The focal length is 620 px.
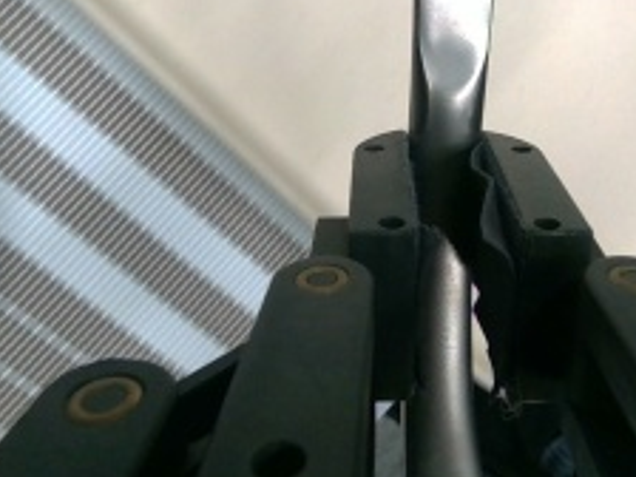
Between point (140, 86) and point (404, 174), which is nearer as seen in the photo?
point (404, 174)

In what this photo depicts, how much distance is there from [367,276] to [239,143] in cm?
9.4

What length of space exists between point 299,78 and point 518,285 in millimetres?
102

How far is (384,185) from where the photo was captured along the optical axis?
91 mm

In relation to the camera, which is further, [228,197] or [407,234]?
[228,197]

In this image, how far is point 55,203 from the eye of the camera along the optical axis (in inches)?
6.30

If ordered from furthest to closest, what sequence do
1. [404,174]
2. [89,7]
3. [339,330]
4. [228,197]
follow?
[228,197]
[89,7]
[404,174]
[339,330]

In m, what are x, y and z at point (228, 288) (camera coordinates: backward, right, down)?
(-0.172, -0.023, 0.013)

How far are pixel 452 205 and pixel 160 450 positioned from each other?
2.27 inches

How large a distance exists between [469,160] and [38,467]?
69mm

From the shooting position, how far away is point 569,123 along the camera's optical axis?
7.10 inches

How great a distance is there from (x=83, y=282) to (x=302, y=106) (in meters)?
0.07

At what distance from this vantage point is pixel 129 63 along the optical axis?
15.7cm

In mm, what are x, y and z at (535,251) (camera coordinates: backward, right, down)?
(-76, 28, 2)

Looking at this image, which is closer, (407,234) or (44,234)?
(407,234)

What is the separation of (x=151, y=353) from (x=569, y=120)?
0.14 meters

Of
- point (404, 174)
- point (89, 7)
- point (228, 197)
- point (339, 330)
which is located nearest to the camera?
point (339, 330)

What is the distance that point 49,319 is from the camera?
0.16 meters

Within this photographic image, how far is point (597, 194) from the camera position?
18.6 cm

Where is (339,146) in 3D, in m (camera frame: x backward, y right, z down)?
(-0.167, 0.006, -0.025)

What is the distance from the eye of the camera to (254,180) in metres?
0.17

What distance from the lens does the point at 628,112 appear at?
0.18m

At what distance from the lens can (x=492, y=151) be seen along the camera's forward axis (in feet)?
0.31
